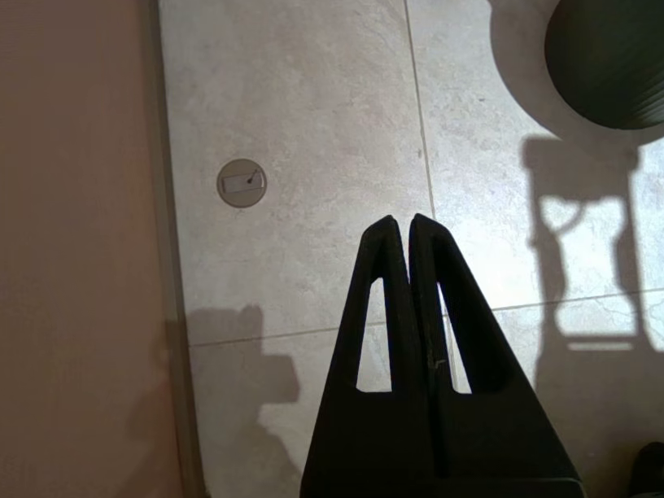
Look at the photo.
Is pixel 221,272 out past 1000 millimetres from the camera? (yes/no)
No.
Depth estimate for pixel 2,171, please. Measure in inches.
12.8 inches.
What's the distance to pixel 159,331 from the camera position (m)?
0.538 metres.
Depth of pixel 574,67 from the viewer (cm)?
57.0 centimetres.
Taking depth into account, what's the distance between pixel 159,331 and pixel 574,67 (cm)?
52.7 centimetres.
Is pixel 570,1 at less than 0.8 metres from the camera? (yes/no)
Yes.
